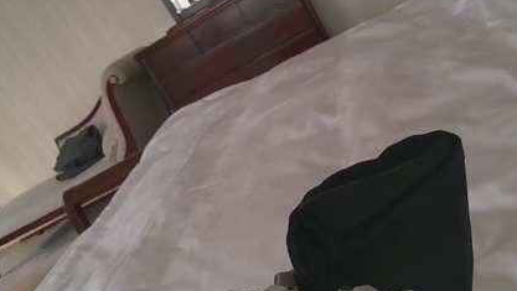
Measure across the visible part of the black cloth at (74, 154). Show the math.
True span ≈ 39.4 cm
Edges: (54, 168), (101, 137)
Span in the image = √((101 - 54)² + (168 - 137)²) = 56 px
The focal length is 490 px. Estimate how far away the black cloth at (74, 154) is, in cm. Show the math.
Depth = focal length × true span / span in the image = 490 × 39.4 / 56 = 344.8 cm
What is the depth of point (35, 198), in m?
3.496
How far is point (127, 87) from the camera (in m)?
3.127
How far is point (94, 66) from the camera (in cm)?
365.1
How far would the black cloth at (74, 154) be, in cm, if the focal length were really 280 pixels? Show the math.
Depth = focal length × true span / span in the image = 280 × 39.4 / 56 = 197.0 cm
